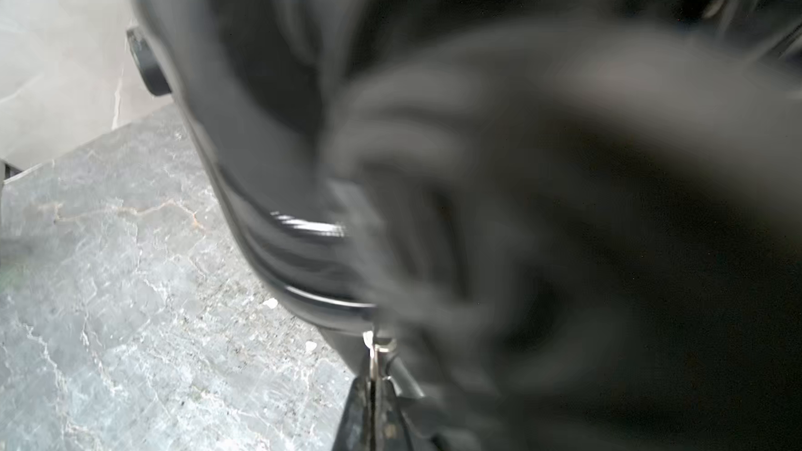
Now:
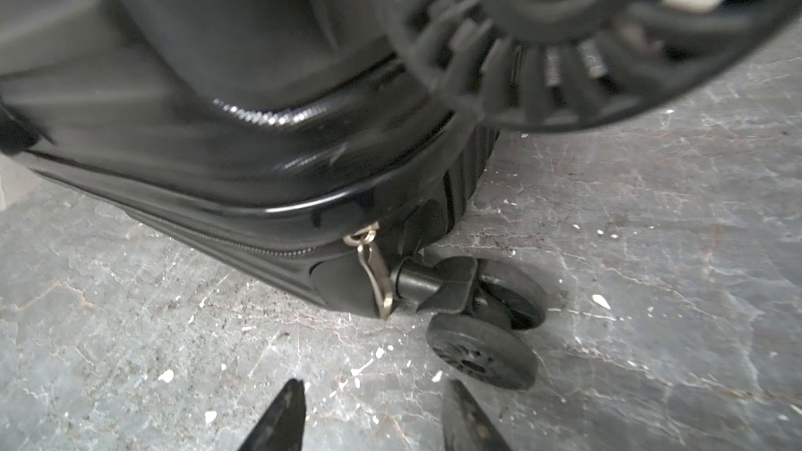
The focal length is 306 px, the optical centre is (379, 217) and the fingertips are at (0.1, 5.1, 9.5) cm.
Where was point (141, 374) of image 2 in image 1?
[248, 296]
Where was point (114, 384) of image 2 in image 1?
[223, 297]
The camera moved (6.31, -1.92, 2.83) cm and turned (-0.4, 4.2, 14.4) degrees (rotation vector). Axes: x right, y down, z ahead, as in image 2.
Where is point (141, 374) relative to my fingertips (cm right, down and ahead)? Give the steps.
Match in image 1: (248, 296)
Lens distortion: small
With the camera's turn undone = (248, 296) rotated by (0.4, -4.2, -14.4) degrees = (246, 330)
Disparity in x = 246 - 141 = 105 px
Pixels from centre = 246 - 379 = -133 px
Depth = (focal length * move right - pixels from centre * move ahead) / disparity = (306 * 6.31 - (-133) * 2.83) / 105 = (1930.86 - (-376.39)) / 105 = 2307.25 / 105 = 22.0 cm
Right of the camera ~ -17.1 cm
Down from the camera ~ 10.6 cm
From the fingertips = (right, down, depth) - fingertips = (-17.1, 10.6, 22.0) - (0.1, 5.1, 9.5) = (-17.2, 5.5, 12.5) cm
Between the fingers? no
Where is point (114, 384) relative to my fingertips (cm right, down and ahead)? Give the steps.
Match in image 1: (223, 297)
Lens distortion: small
With the camera's turn undone = (223, 297) rotated by (0.4, -4.2, -14.4) degrees = (220, 338)
Disparity in x = 220 - 114 = 106 px
Pixels from centre = 220 - 379 = -159 px
Depth = (focal length * move right - pixels from centre * move ahead) / disparity = (306 * 6.31 - (-159) * 2.83) / 106 = (1930.86 - (-449.97)) / 106 = 2380.83 / 106 = 22.5 cm
Right of the camera ~ -19.5 cm
Down from the camera ~ 11.5 cm
From the fingertips = (right, down, depth) - fingertips = (-19.5, 11.5, 22.5) - (0.1, 5.1, 9.5) = (-19.6, 6.4, 13.0) cm
Between the fingers? no
